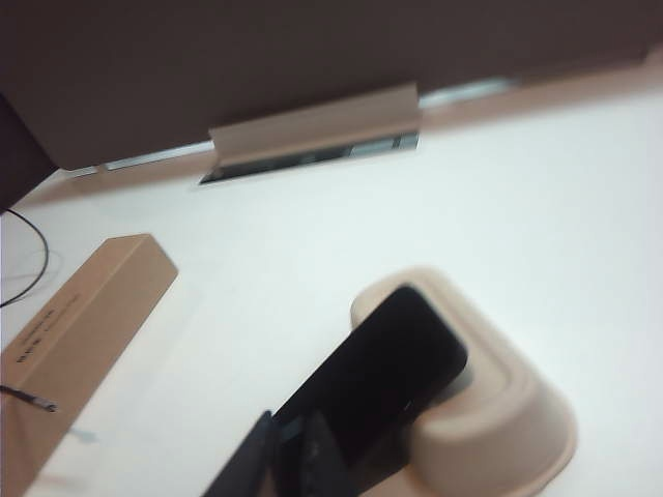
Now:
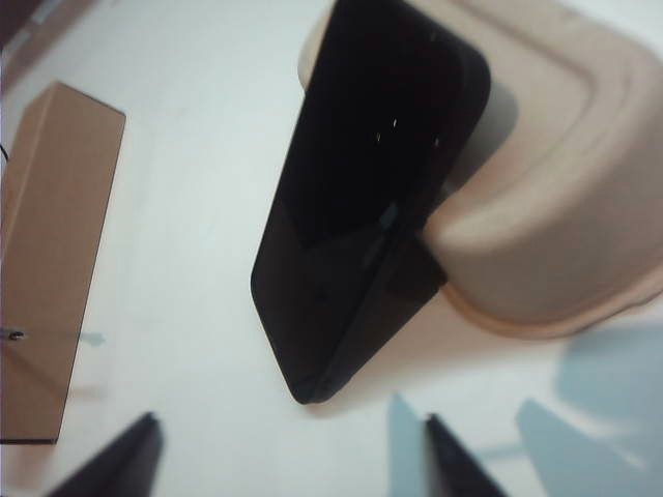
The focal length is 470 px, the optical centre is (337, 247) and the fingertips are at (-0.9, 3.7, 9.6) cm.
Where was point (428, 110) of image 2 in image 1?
[433, 360]
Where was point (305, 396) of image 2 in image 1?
out of view
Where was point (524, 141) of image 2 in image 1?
[476, 390]
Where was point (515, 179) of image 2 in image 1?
[469, 408]
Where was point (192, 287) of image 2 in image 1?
[201, 418]
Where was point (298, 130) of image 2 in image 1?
[341, 349]
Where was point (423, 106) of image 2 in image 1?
[430, 357]
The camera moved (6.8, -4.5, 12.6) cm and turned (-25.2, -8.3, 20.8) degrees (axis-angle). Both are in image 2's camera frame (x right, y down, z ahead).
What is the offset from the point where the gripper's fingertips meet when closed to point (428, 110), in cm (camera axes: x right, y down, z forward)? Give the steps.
Match in image 1: (433, 360)
Lens distortion: small
With the camera's turn undone = (433, 360) rotated by (25.2, 8.3, -20.8) degrees = (505, 97)
Shift in x = 505 − 428 = 77 px
Pixels from centre = 505 − 337 = 168 px
Depth = (focal length × move right − pixels from centre × move ahead) ÷ shift = (470 × 6.8 − 168 × 12.6) ÷ 77 = (3196 − 2116.8) ÷ 77 = 1079.2 ÷ 77 = 14.0 cm
Right of the camera = (x − centre x) × depth ÷ focal length = (428 − 337) × 14.0 ÷ 470 = 2.7 cm
Down from the camera = (y − centre y) × depth ÷ focal length = (110 − 247) × 14.0 ÷ 470 = -4.1 cm
From the fingertips = (right, down, depth) − fingertips = (2.7, -4.1, 14.0) − (-0.9, 3.7, 9.6) = (3.6, -7.8, 4.4) cm
Between the fingers? no
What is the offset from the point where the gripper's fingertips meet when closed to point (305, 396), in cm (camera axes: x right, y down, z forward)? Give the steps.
Match in image 1: out of view, so can't triangulate
Depth by eye ≈ 20.2 cm
Right of the camera = (x − centre x) × depth ÷ focal length = (305 − 337) × 20.2 ÷ 470 = -1.4 cm
Down from the camera = (y − centre y) × depth ÷ focal length = (396 − 247) × 20.2 ÷ 470 = 6.4 cm
From the fingertips = (right, down, depth) − fingertips = (-1.4, 6.4, 20.2) − (-0.9, 3.7, 9.6) = (-0.5, 2.7, 10.6) cm
Between the fingers? no
